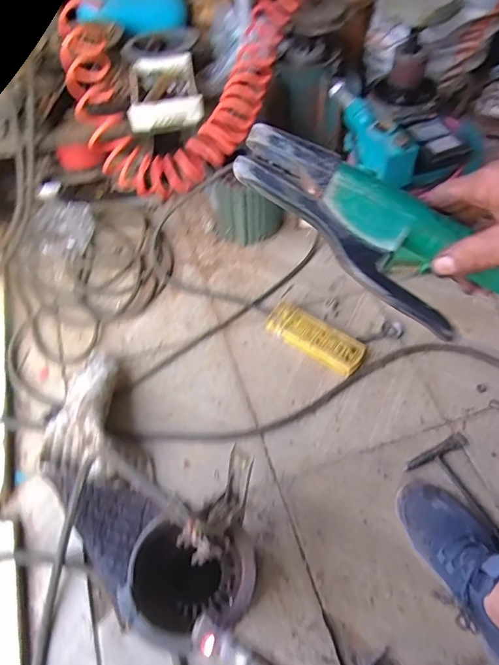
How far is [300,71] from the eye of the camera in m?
0.980

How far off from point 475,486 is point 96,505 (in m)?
0.570

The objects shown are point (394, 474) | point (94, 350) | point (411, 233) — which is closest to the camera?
point (411, 233)

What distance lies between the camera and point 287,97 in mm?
1019

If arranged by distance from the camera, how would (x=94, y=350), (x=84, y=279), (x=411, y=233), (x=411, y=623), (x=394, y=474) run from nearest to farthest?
(x=411, y=233) → (x=411, y=623) → (x=394, y=474) → (x=94, y=350) → (x=84, y=279)

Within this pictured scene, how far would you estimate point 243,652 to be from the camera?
16.97 inches

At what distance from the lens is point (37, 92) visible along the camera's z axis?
0.904m

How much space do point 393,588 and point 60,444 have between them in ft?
1.738

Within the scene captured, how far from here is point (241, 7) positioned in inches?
38.64

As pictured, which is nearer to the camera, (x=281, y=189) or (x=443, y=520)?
(x=281, y=189)

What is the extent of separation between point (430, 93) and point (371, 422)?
788 millimetres

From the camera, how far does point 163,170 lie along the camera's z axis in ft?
2.797

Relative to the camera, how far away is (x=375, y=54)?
1158mm

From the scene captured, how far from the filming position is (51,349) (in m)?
0.864

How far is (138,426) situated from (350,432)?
1.142 feet

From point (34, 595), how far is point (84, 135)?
76.9 cm

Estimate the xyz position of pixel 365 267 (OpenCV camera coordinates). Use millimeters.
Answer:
(82, -46, 331)

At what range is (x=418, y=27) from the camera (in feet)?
3.012

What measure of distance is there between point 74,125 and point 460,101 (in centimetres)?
100.1

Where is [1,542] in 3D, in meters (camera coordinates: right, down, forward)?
(-0.357, 0.303, 0.672)

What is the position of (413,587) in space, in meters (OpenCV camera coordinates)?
(0.224, 0.348, 0.637)

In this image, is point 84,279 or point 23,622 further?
point 84,279

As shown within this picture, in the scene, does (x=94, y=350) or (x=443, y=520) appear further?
(x=94, y=350)
